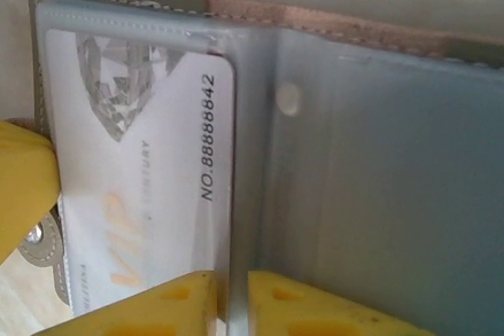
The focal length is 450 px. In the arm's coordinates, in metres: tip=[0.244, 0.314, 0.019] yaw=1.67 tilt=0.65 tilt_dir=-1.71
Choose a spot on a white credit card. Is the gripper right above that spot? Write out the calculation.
White credit card: pixel (144, 111)
Going straight down, the gripper lands at: (232, 292)
Error right in the picture: about -0.020 m
Error up in the picture: about 0.036 m
Picture right, in the arm's axes = (cos(yaw), sin(yaw)) = (cos(1.67), sin(1.67)) = (-0.099, 0.995)
Picture up, in the arm's axes = (-sin(yaw), cos(yaw)) = (-0.995, -0.099)
Move = error right * picture right + error up * picture up = -0.020 * (-0.099, 0.995) + 0.036 * (-0.995, -0.099) = (-0.034, -0.023) m
Goal = tip + move = (0.244, 0.314) + (-0.034, -0.023) = (0.210, 0.291) m
Length of the move = sqrt((-0.034)^2 + (-0.023)^2) = 0.041 m
Lined up (within 0.02 m)? 0.041 >= 0.02, so no
